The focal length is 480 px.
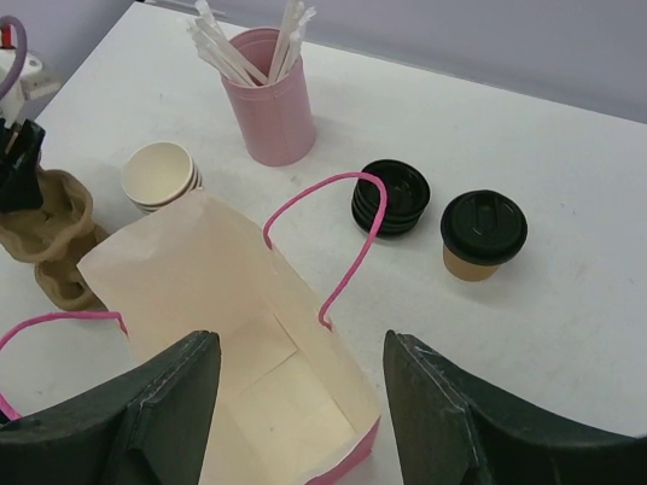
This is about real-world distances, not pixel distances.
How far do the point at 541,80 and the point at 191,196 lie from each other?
0.58m

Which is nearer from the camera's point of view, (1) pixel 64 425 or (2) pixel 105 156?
(1) pixel 64 425

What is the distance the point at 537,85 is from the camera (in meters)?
0.72

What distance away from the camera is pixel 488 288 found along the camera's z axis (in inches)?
22.80

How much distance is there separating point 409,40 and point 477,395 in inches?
29.56

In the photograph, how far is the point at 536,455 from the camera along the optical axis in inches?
1.66

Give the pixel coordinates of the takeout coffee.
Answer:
(482, 235)

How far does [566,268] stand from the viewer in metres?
0.58

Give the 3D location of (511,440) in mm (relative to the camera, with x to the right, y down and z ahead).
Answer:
(25, 26, 62)

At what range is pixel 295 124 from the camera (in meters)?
0.63

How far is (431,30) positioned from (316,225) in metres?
0.35

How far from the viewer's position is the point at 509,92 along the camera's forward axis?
0.71 meters

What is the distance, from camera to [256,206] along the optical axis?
664 millimetres

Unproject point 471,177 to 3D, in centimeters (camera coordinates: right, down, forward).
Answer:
(19.9, -8.7, 65.1)

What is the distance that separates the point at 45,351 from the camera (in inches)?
23.55

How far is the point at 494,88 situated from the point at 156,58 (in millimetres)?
564

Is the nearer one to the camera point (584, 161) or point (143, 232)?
point (143, 232)

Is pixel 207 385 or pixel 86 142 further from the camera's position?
pixel 86 142

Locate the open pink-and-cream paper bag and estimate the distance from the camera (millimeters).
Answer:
(245, 327), 586 millimeters
